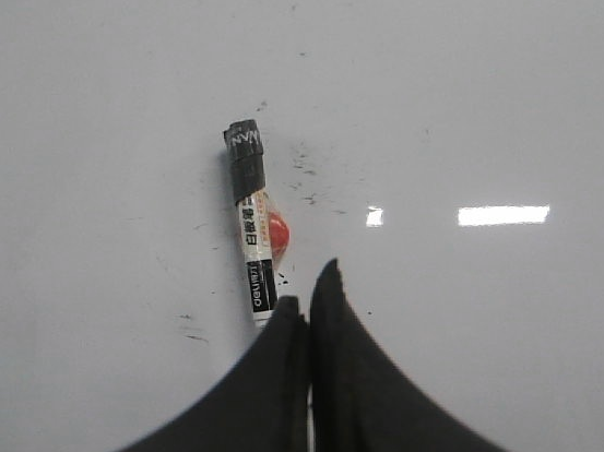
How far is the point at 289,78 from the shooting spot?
32.6 cm

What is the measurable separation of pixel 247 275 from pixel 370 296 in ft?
0.25

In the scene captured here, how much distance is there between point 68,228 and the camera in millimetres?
327

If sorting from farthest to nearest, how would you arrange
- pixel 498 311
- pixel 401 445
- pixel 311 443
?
pixel 498 311 → pixel 311 443 → pixel 401 445

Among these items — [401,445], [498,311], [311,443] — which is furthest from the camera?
[498,311]

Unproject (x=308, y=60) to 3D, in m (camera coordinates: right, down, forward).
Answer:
(0.004, -0.102, 0.327)

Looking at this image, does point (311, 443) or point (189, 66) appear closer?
point (311, 443)

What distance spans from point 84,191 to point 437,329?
22.7 cm

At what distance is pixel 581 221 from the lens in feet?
1.04

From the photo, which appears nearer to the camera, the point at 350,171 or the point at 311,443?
the point at 311,443

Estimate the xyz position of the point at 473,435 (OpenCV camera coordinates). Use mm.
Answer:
(22, 27, 69)

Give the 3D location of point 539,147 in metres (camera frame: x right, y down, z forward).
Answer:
(0.143, -0.047, 0.321)

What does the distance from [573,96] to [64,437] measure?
1.195ft

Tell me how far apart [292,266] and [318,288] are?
20.4cm

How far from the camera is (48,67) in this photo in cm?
33.2

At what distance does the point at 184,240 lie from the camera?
1.064ft

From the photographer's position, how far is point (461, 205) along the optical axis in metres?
0.32

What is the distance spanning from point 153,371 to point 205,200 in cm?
10.5

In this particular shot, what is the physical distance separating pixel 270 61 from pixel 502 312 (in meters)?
0.21

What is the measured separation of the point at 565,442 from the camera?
311 mm

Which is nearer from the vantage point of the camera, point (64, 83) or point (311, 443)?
point (311, 443)

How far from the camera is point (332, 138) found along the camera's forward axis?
12.76 inches

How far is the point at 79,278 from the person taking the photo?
32.6cm
